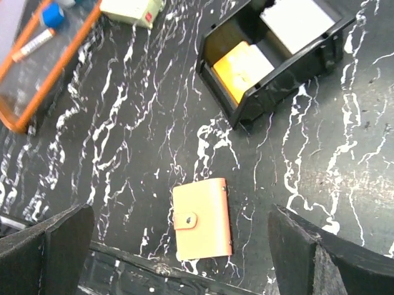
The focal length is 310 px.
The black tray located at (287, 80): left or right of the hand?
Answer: right
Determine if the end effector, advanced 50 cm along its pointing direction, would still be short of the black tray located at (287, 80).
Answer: No
